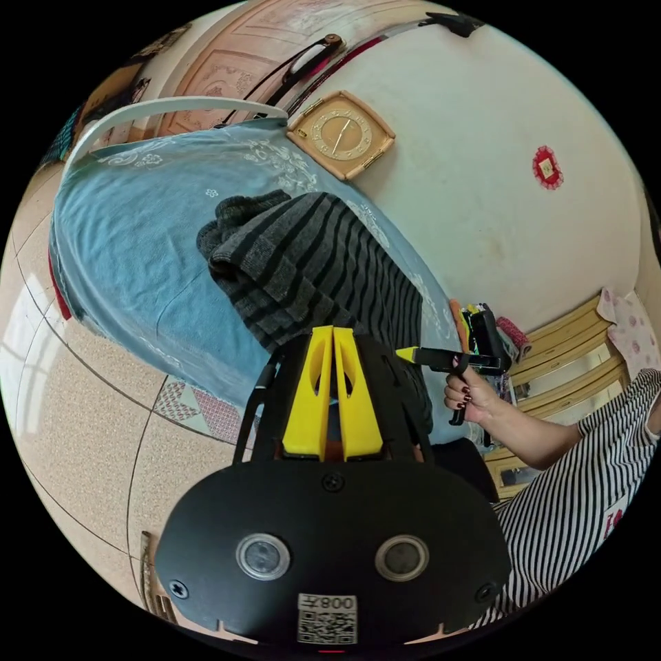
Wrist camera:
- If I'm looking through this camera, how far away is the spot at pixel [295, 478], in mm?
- 48 mm
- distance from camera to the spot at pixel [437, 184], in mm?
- 757 mm
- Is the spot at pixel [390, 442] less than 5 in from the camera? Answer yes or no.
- yes
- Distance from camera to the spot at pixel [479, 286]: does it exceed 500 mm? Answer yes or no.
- yes
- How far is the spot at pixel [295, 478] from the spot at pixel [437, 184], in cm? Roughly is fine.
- 126 cm
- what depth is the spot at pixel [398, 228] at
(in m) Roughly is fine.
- 1.01 m
